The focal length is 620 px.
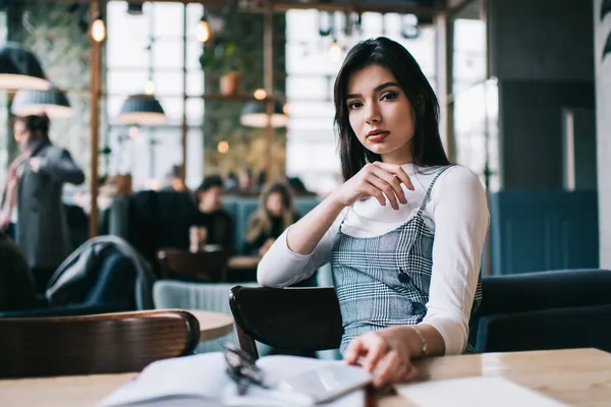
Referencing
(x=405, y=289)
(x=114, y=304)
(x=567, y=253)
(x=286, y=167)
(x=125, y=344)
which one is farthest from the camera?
(x=286, y=167)

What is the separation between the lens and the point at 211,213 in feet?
19.6

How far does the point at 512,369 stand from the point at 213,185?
16.9 feet

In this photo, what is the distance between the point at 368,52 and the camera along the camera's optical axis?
4.72ft

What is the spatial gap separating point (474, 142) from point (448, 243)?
18.8 ft

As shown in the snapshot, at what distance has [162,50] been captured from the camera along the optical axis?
9914 mm

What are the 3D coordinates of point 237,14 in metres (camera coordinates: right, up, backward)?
(-1.12, 3.13, -10.37)

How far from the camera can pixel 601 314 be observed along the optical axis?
6.72 ft

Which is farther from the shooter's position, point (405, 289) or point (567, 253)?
point (567, 253)

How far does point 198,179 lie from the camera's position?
33.5 feet

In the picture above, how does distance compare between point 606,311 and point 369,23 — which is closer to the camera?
point 606,311

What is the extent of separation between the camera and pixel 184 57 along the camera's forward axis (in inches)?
340

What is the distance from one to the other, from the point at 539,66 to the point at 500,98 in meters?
0.47

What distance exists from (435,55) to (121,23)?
511 centimetres

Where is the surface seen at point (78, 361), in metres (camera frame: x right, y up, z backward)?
(-0.40, -0.28, -1.11)

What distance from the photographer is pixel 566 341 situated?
2000 mm

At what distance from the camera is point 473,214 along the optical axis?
1.25 meters

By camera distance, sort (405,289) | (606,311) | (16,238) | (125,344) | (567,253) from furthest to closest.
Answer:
1. (567,253)
2. (16,238)
3. (606,311)
4. (405,289)
5. (125,344)

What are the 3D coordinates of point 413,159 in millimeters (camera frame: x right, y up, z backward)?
(260, 106, -1496)

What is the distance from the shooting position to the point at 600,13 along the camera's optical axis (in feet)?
10.4

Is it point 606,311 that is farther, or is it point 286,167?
point 286,167

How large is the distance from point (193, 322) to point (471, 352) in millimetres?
622

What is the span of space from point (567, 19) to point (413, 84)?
5.39m
